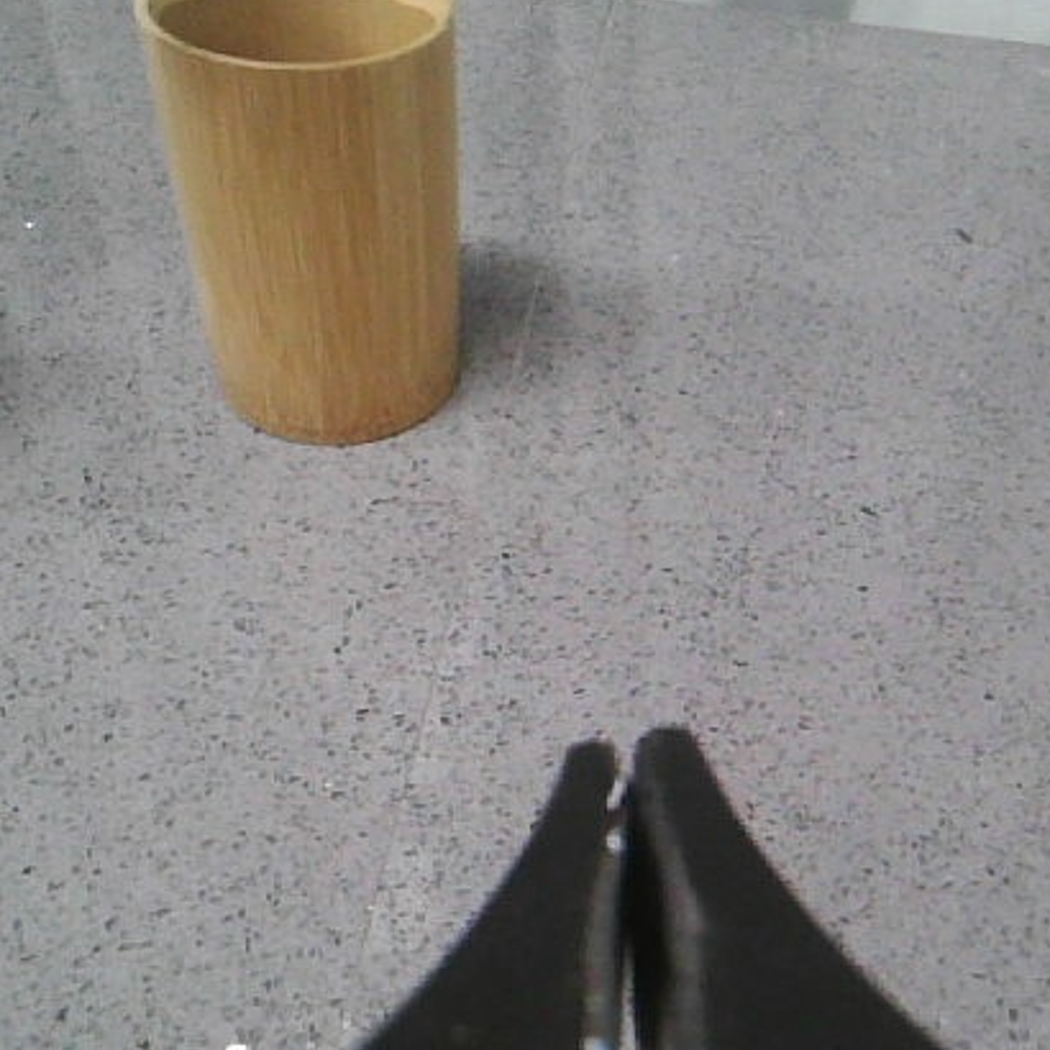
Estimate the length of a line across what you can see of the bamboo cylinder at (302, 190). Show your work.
Physical span: about 7.8 cm
Endpoints: (180, 194), (457, 186)
Span in the image = sqrt((457 - 180)^2 + (194 - 186)^2) = 277 px
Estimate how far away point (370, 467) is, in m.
0.398
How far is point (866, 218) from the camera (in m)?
0.528
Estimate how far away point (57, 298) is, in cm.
44.6
